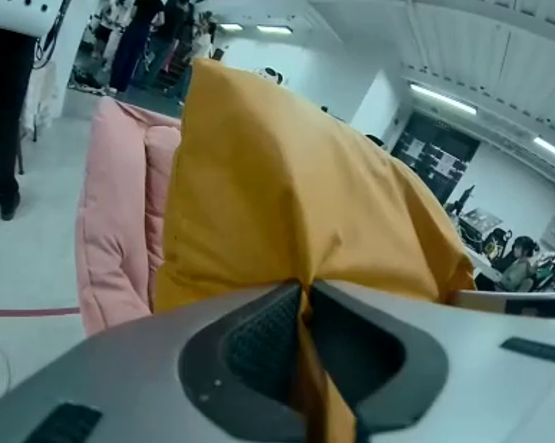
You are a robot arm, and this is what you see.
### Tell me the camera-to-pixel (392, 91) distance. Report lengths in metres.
3.03 m

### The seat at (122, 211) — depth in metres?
0.33 m

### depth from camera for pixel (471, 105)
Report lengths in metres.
2.12 m

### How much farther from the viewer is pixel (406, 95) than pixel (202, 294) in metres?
3.26 m

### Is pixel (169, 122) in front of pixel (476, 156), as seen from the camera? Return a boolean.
true

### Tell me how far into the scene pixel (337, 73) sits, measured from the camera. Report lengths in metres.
2.94 m

